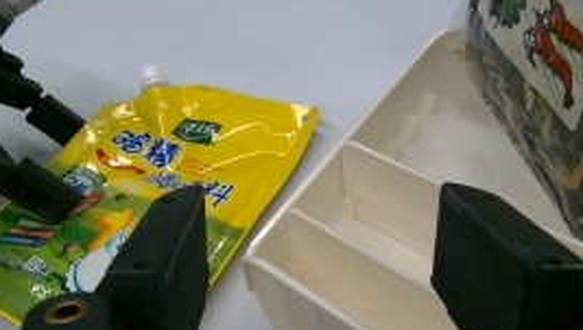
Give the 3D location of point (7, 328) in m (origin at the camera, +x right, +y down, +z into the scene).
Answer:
(-0.153, 0.088, 0.247)

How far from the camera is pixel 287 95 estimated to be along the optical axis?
356 millimetres

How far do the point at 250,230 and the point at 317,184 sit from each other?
56 mm

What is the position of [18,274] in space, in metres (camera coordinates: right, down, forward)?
(-0.143, 0.057, 0.242)

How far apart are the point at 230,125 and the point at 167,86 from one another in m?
0.073

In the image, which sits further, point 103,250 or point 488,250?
point 103,250

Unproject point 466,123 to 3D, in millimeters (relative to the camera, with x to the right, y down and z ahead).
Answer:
(115, -27, 317)

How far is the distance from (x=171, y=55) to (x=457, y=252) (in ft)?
1.159

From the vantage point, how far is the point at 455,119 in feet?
1.052

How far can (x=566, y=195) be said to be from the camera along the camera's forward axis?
205 millimetres

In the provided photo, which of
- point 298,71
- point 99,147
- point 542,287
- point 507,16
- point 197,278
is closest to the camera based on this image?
point 542,287

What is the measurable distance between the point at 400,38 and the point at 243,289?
0.812ft

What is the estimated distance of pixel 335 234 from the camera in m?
0.199

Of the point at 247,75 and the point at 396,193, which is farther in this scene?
the point at 247,75

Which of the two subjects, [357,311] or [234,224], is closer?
[357,311]

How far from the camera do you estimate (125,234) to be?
10.01 inches

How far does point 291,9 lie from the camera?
0.434 m

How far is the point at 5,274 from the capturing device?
244 millimetres

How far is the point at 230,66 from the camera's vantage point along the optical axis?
384 mm

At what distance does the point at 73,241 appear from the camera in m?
0.254

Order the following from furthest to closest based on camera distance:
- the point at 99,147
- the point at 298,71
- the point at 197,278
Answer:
the point at 298,71 > the point at 99,147 > the point at 197,278

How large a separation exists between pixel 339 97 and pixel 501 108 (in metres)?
0.127
